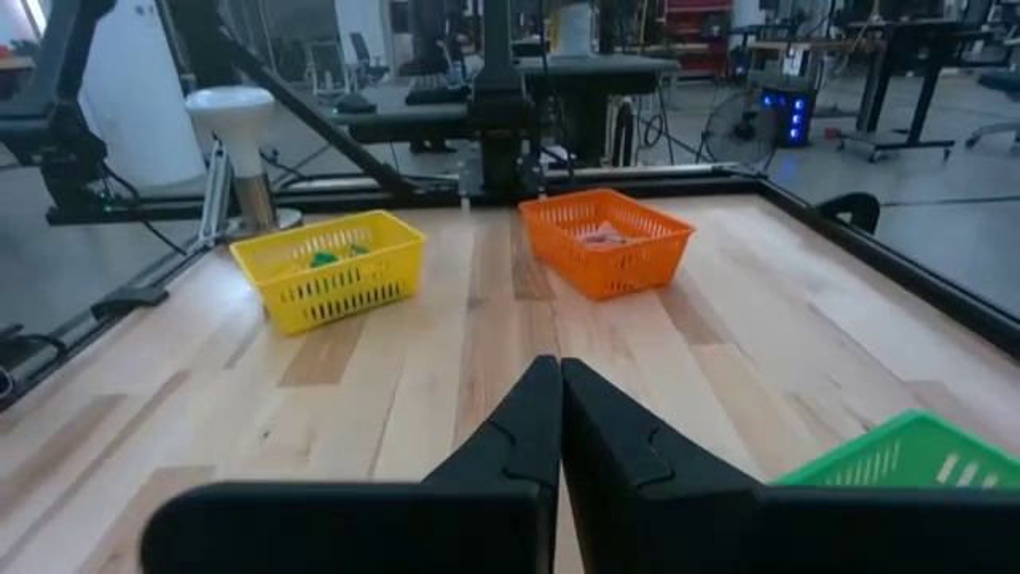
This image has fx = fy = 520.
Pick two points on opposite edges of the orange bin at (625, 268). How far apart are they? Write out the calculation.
Real size: about 16.8 cm
Edge pixels: (520, 207), (672, 275)
Apparent size = sqrt((672 - 520)^2 + (275 - 207)^2) = 167 px
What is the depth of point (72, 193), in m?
0.712
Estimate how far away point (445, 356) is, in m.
0.403
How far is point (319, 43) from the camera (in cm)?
422.5
